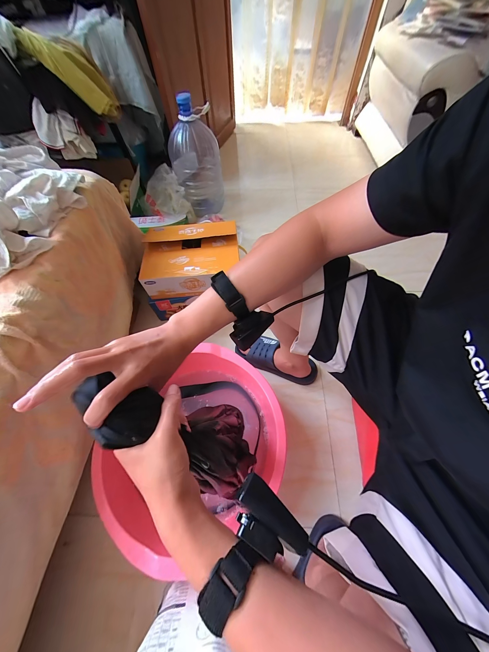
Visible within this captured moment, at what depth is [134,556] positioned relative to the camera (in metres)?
0.456

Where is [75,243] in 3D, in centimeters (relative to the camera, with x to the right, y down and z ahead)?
(-44.4, -21.6, 58.2)

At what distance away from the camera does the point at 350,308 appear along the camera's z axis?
37.0cm

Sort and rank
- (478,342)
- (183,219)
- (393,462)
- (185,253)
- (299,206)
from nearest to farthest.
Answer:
(478,342), (393,462), (185,253), (183,219), (299,206)

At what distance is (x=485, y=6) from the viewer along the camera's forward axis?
1038 millimetres

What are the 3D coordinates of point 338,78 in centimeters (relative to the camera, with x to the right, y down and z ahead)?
(76.2, -201.0, 180.0)

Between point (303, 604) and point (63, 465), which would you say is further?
point (63, 465)

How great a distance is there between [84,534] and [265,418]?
602mm

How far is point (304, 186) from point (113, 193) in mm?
1255

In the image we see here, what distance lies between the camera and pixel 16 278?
47.2 cm

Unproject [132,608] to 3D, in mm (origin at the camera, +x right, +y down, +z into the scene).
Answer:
(-276, 695, 546)

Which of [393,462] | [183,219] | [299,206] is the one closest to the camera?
[393,462]

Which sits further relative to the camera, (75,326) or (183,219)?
(183,219)

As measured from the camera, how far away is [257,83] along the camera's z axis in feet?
5.994

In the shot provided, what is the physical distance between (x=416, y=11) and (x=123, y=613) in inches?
108.66

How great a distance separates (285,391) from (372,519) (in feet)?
1.561

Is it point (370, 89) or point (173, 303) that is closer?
point (173, 303)

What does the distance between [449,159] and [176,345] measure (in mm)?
332

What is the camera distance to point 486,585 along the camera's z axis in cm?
21.8

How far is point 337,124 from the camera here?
6.638ft

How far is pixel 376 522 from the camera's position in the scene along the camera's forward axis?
30.8 centimetres

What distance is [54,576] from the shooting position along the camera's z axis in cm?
58.9

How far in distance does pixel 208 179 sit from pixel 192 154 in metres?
0.136
